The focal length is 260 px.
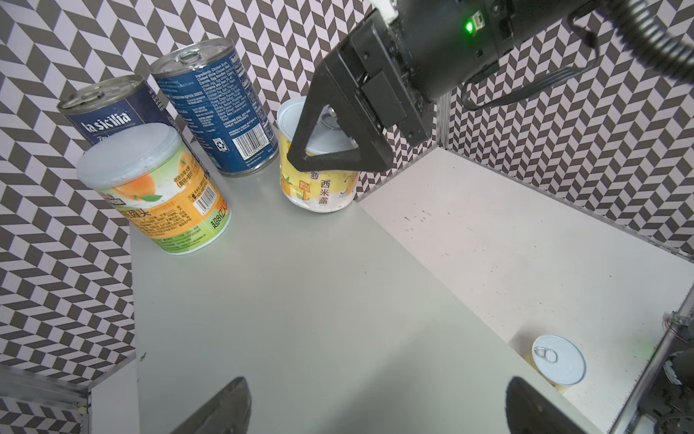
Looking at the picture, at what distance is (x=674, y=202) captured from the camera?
49.5 centimetres

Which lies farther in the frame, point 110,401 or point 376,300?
point 110,401

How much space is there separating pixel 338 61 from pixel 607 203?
818 mm

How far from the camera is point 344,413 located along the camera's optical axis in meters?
0.141

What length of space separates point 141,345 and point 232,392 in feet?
0.591

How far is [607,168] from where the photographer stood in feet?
1.898

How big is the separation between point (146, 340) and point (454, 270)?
549 millimetres

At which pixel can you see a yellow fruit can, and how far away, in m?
[322, 191], 0.240 m

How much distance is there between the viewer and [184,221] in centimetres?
25.0

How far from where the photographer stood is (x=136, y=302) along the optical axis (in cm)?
24.0

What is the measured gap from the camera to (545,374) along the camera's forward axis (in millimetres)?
343

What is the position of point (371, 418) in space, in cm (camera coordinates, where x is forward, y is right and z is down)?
(13.6, 1.4, 10.8)

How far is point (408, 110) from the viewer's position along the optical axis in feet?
0.543

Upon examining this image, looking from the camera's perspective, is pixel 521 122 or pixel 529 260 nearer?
pixel 529 260

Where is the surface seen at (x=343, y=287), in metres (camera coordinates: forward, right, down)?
(0.200, -0.001, 0.053)

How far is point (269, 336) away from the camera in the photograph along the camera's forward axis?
0.611 feet

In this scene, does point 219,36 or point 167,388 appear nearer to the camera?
point 167,388

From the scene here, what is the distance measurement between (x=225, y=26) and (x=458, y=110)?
0.689m
